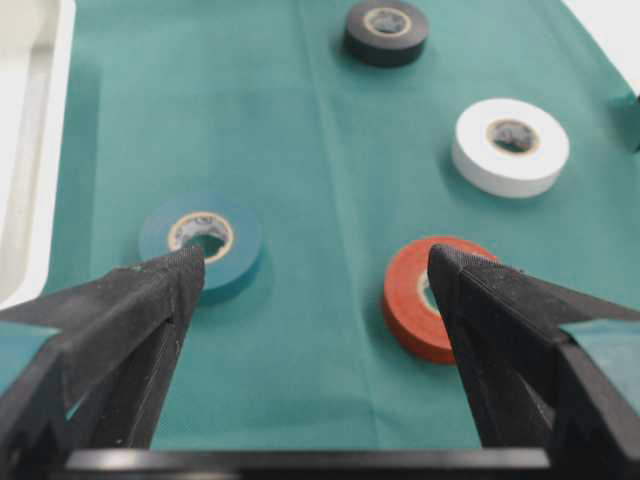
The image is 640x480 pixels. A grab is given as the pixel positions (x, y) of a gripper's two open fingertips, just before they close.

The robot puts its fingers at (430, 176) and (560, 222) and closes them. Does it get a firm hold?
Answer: No

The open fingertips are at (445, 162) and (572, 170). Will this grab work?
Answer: Yes

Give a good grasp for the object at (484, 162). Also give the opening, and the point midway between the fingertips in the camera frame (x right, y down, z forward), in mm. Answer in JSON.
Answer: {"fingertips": [[446, 129], [569, 173]], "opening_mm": 90, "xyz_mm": [135, -55, 452]}

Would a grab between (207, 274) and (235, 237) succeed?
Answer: No

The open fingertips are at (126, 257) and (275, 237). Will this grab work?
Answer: Yes

